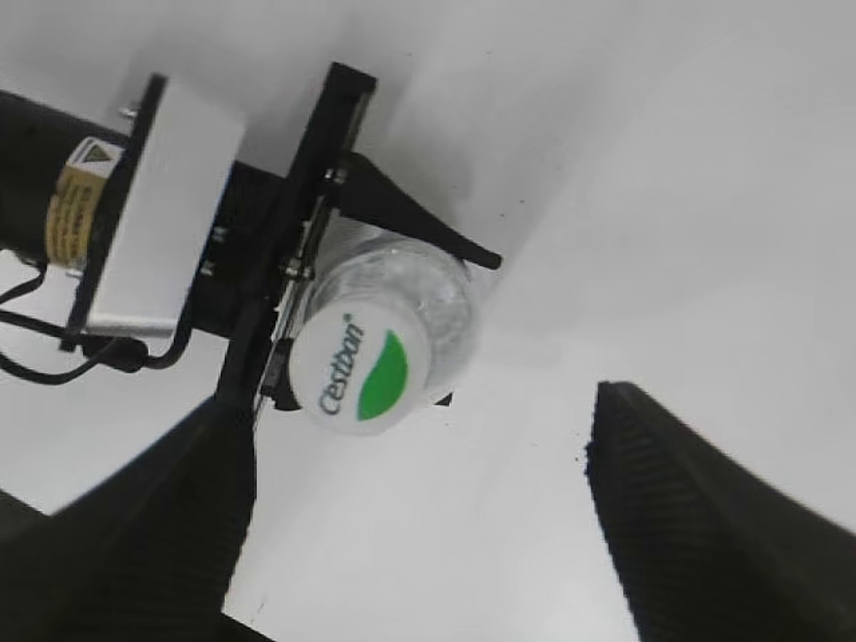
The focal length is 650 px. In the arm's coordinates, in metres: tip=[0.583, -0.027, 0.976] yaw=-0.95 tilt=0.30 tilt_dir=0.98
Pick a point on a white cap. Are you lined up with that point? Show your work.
White cap: pixel (361, 355)
Where the gripper would land: (436, 391)
Gap right in the picture ≈ -0.016 m
Gap up in the picture ≈ 0.009 m
Picture right, in the arm's axes = (cos(yaw), sin(yaw)) = (cos(-0.95), sin(-0.95)) = (0.582, -0.813)
Picture up, in the arm's axes = (-sin(yaw), cos(yaw)) = (0.813, 0.582)
Move = gap right × picture right + gap up × picture up = -0.016 × (0.582, -0.813) + 0.009 × (0.813, 0.582) = (-0.002, 0.018) m
Target = tip + move = (0.583, -0.027) + (-0.002, 0.018) = (0.581, -0.009) m
Distance to move = √((-0.002)² + 0.018²) = 0.018 m
Lined up (within 0.02 m)? 0.018 < 0.02, so yes
